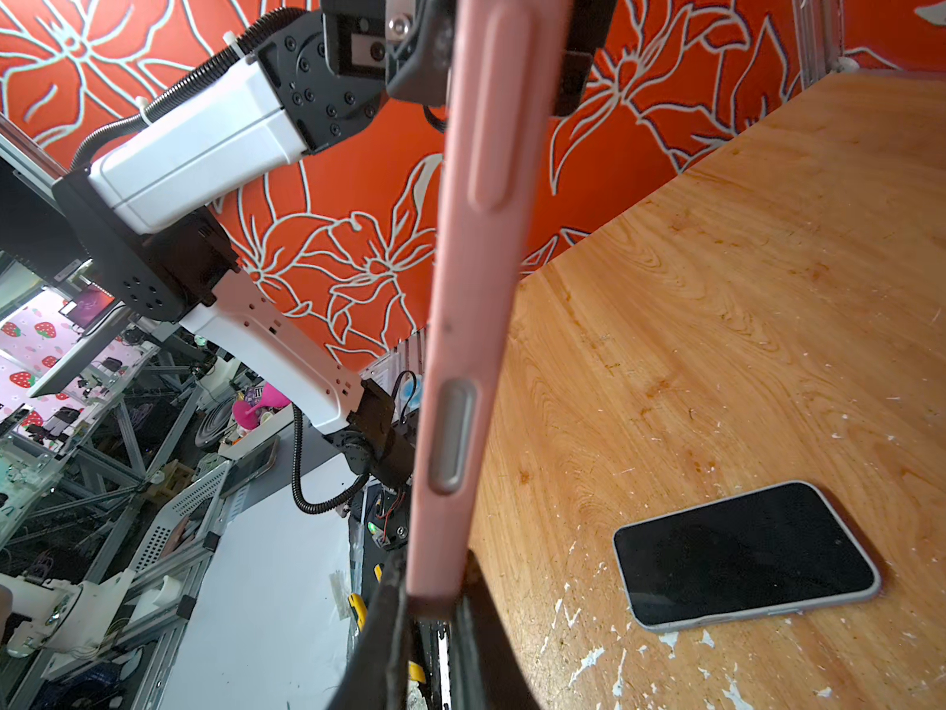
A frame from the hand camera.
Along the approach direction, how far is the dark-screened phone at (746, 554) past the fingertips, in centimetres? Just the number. 13.0
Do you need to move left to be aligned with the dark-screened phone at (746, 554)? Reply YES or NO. NO
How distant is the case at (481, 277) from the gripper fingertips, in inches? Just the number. 2.9
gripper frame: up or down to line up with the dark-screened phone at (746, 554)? down
